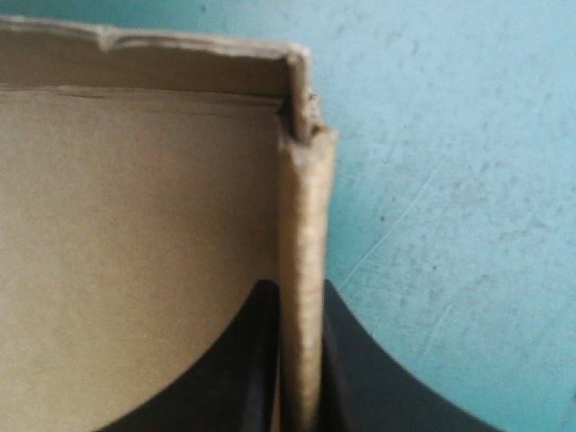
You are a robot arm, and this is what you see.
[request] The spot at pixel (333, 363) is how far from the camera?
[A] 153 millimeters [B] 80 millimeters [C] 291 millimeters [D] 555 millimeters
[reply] B
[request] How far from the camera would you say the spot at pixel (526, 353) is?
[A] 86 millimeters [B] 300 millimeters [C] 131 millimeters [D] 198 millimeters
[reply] D
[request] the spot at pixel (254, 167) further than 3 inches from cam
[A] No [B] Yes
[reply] B
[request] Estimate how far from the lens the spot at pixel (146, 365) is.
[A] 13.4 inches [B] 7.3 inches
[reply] B
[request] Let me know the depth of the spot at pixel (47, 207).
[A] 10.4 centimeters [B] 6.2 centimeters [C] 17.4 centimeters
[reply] C
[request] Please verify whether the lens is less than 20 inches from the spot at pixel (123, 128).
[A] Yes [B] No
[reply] A
